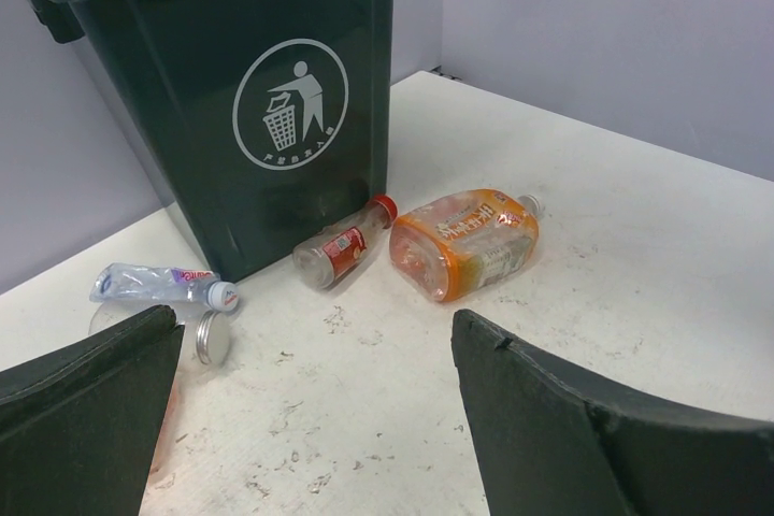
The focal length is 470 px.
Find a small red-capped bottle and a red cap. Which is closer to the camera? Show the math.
Small red-capped bottle: at (332, 252), depth ≈ 50.4 cm
Red cap: at (383, 199), depth ≈ 57.9 cm
Comparison: 50.4 < 57.9
Answer: small red-capped bottle
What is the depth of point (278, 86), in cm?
42.8
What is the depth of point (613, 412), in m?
0.068
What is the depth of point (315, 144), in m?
0.497
